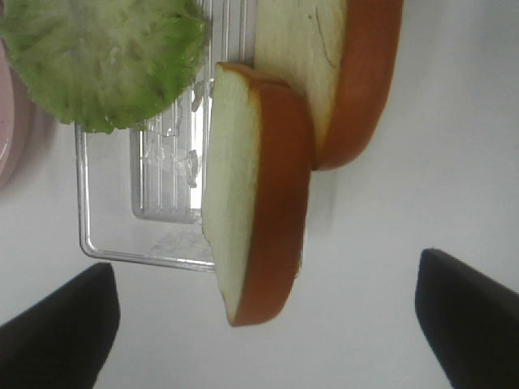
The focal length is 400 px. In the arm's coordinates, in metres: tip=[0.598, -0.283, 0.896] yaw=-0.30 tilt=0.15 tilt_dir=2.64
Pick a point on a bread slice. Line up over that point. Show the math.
Bread slice: pixel (260, 154)
Where the gripper would land: (269, 241)
Gap right in the picture ~ -0.003 m
Gap up in the picture ~ 0.031 m
Picture right, in the arm's axes = (cos(yaw), sin(yaw)) = (cos(-0.30), sin(-0.30)) = (0.955, -0.296)
Picture up, in the arm's axes = (-sin(yaw), cos(yaw)) = (0.296, 0.955)
Move = gap right * picture right + gap up * picture up = -0.003 * (0.955, -0.296) + 0.031 * (0.296, 0.955) = (0.006, 0.030) m
New position = tip + move = (0.598, -0.283) + (0.006, 0.030) = (0.604, -0.253) m
Length of the move = sqrt(0.006**2 + 0.030**2) = 0.031 m
Already lined up (within 0.02 m)? 0.031 >= 0.02, so no
